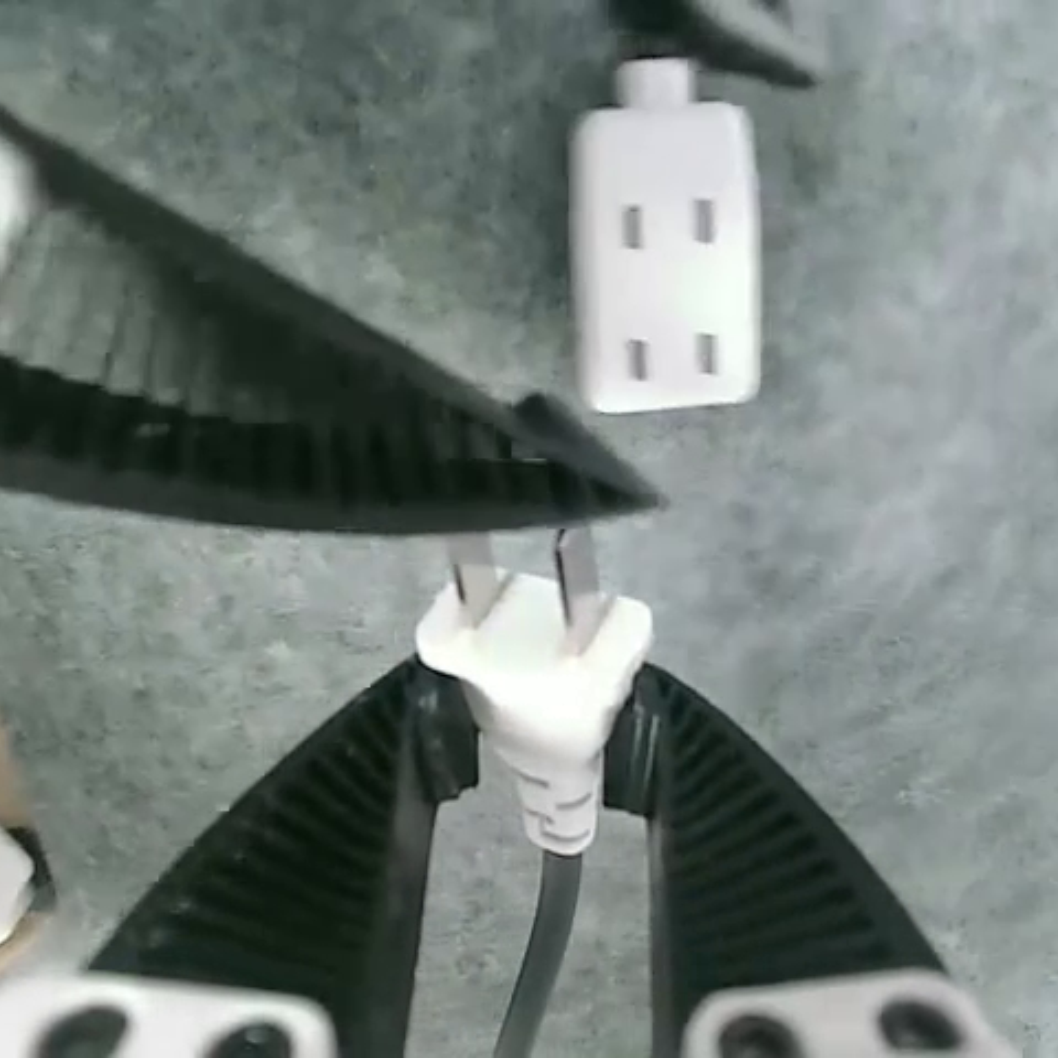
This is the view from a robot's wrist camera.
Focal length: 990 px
**Jaw opening for the socket seen at (664, 232)? In m, please. Digits only.**
0.031

**Ranking the plug seen at (534, 664) and the socket seen at (664, 232) by distance from the camera, which comes out farther?**
socket

**How long is the socket seen at (664, 232) from one end to the other? In m, please. Digits only.**
0.058

